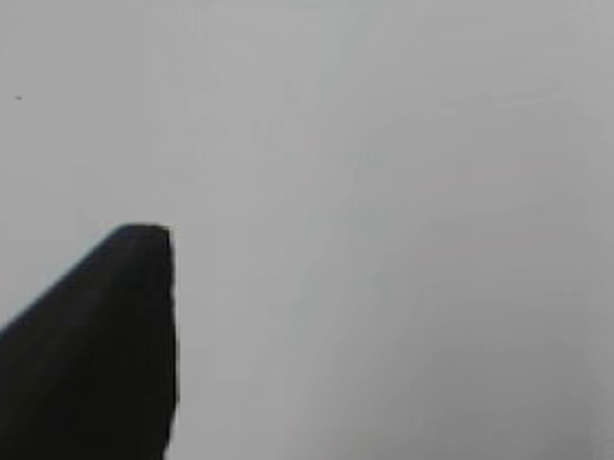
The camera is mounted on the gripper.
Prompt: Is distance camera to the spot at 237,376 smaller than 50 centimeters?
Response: yes

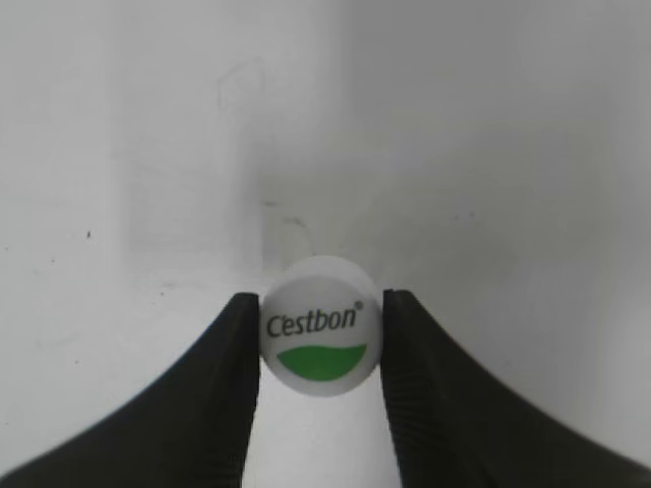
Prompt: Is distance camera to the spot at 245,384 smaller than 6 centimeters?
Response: no

